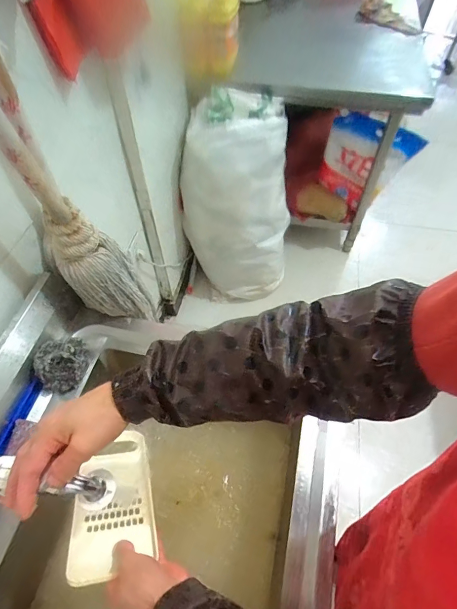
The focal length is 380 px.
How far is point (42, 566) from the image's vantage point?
69.2 centimetres

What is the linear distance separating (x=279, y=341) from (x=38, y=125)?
0.613 meters

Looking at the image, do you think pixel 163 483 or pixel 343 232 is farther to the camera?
pixel 343 232

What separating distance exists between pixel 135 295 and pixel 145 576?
494mm

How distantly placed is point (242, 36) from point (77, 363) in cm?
123.7

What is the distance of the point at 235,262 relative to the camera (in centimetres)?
149.0

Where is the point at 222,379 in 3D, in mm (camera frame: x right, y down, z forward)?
(-5, 69, 346)

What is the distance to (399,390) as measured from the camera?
29.8cm

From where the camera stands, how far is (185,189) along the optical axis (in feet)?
4.554

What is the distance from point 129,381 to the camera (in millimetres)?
359

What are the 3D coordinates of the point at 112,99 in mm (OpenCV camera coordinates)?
(-269, -475, 869)

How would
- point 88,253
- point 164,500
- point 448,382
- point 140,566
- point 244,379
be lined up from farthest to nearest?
1. point 164,500
2. point 88,253
3. point 140,566
4. point 244,379
5. point 448,382

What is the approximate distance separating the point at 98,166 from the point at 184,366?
72.1 cm

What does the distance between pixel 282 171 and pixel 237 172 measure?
0.683 ft

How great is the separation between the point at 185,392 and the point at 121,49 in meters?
0.811

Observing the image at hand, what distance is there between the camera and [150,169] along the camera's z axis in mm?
1281

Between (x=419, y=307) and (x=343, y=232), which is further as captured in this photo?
(x=343, y=232)

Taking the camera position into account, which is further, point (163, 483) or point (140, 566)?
point (163, 483)

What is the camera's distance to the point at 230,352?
1.127ft

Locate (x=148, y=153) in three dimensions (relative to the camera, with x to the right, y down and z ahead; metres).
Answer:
(-0.266, -0.501, 1.245)

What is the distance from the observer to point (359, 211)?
1.626 meters

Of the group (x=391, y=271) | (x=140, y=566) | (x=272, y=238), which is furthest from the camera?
(x=391, y=271)

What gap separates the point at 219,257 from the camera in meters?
1.500
